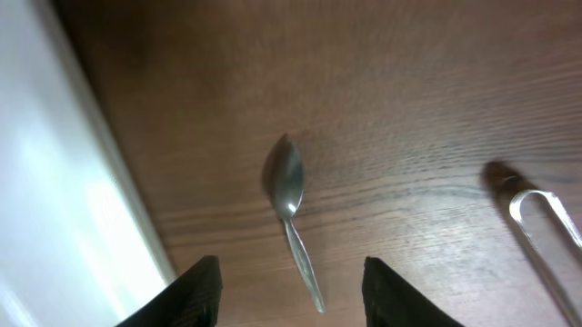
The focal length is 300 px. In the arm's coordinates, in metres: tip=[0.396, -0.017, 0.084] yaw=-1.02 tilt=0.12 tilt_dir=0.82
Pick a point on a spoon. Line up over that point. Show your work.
Spoon: pixel (284, 183)
Where the gripper would land: (293, 171)
Offset right in the image ≈ -0.006 m
Offset up in the image ≈ -0.007 m
Image right, in the arm's axes = (cos(yaw), sin(yaw)) = (cos(-1.02), sin(-1.02)) = (0.523, -0.852)
Image up, in the arm's axes = (-sin(yaw), cos(yaw)) = (0.852, 0.523)
Move = offset right * image right + offset up * image up = -0.006 * (0.523, -0.852) + (-0.007) * (0.852, 0.523) = (-0.009, 0.001) m
New position = tip + move = (0.396, -0.017) + (-0.009, 0.001) = (0.387, -0.016) m
Distance to move = sqrt((-0.009)^2 + 0.001^2) = 0.009 m
Lined up before moving (within 0.02 m)? 0.009 < 0.02, so yes
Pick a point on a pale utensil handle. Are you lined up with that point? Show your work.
Pale utensil handle: pixel (297, 249)
Where the gripper would land: (293, 171)
Offset right in the image ≈ 0.003 m
Offset up in the image ≈ -0.057 m
Image right, in the arm's axes = (cos(yaw), sin(yaw)) = (cos(-1.02), sin(-1.02)) = (0.523, -0.852)
Image up, in the arm's axes = (-sin(yaw), cos(yaw)) = (0.852, 0.523)
Move = offset right * image right + offset up * image up = 0.003 * (0.523, -0.852) + (-0.057) * (0.852, 0.523) = (-0.047, -0.032) m
New position = tip + move = (0.396, -0.017) + (-0.047, -0.032) = (0.349, -0.049) m
Distance to move = sqrt((-0.047)^2 + (-0.032)^2) = 0.057 m
Lined up (within 0.02 m)? 0.057 >= 0.02, so no
